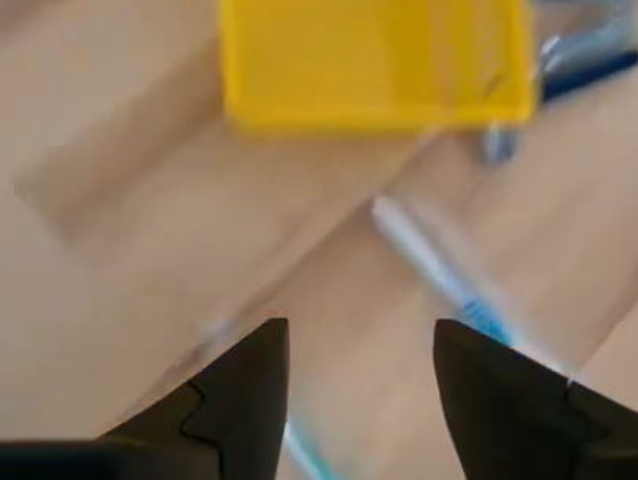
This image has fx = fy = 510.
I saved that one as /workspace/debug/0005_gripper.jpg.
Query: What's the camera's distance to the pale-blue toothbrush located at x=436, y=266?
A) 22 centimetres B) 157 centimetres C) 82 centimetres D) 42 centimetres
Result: A
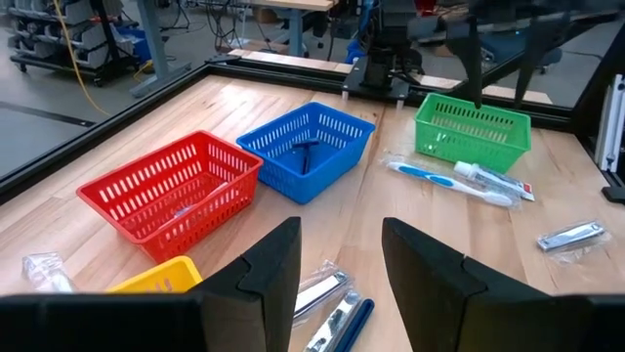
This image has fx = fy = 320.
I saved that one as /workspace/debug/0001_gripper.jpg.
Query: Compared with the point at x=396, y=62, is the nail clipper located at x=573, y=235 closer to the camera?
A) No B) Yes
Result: B
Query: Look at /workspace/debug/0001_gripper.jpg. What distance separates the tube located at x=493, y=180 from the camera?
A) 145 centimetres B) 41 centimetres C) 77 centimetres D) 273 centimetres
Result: B
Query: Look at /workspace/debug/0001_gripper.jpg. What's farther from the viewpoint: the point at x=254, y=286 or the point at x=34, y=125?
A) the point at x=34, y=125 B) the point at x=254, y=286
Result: A
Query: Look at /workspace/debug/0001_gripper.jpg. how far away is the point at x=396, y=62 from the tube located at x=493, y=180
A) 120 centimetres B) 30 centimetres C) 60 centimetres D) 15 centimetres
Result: B
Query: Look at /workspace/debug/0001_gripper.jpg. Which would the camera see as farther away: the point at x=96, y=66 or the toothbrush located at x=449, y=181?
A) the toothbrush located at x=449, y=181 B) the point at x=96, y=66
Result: B
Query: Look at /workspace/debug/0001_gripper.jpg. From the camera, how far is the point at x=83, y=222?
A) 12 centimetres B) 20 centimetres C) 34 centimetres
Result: C
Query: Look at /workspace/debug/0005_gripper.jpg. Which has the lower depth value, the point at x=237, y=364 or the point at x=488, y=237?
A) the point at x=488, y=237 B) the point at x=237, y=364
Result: B
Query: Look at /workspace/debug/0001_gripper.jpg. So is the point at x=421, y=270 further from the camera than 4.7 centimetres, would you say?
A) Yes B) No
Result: A
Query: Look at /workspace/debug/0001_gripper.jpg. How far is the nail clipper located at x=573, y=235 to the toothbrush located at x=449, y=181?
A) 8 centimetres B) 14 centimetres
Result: B
